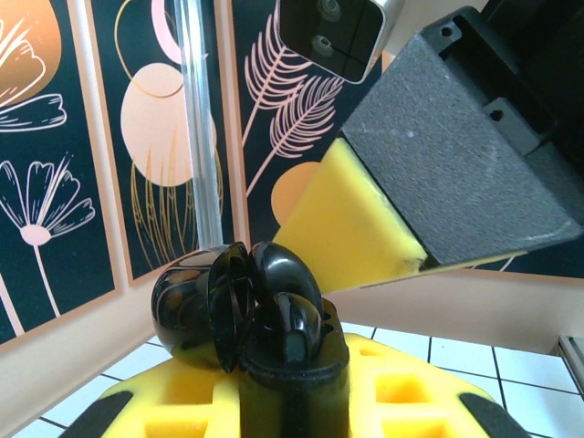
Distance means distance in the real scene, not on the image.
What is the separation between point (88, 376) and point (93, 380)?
0.020m

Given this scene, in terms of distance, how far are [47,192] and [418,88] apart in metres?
0.599

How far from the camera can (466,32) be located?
94mm

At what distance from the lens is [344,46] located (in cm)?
13.6

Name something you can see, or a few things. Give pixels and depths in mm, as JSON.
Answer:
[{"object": "black case", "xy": [292, 370], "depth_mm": 58}]

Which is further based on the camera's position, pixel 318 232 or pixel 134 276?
pixel 134 276

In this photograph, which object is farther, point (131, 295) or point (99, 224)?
point (131, 295)

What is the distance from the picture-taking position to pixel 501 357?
589mm

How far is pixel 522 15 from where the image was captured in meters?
0.091

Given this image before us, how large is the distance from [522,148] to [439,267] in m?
0.035

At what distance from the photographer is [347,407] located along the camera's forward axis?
0.061m

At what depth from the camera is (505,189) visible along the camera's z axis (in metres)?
0.077

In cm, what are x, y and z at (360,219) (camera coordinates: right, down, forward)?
(1.6, 0.0, 7.9)

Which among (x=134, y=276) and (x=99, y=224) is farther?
(x=134, y=276)

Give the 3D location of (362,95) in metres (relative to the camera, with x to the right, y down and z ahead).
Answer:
(0.138, -0.239, 0.686)

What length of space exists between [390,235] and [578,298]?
735mm

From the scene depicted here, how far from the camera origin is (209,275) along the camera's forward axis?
7.0 cm

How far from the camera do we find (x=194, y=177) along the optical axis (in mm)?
846
